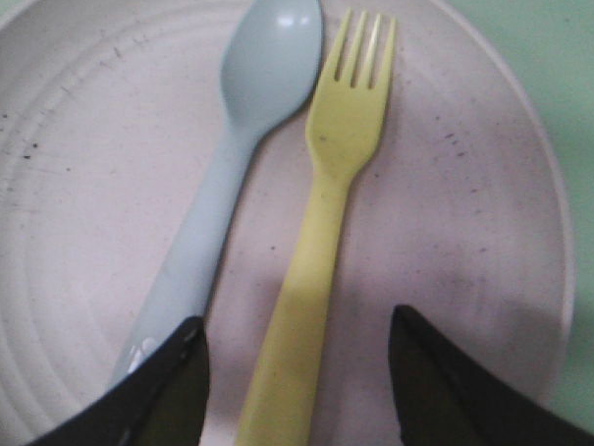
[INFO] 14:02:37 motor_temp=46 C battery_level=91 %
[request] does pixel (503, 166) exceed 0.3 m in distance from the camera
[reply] no
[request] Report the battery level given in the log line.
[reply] 91 %
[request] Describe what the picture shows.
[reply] A yellow fork and a light blue spoon lie on a pale round plate over a green surface, with two dark gripper fingers at the bottom edge.
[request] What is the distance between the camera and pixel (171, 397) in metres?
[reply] Somewhere near 0.084 m.
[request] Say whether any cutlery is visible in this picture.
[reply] Yes, there is cutlery visible.
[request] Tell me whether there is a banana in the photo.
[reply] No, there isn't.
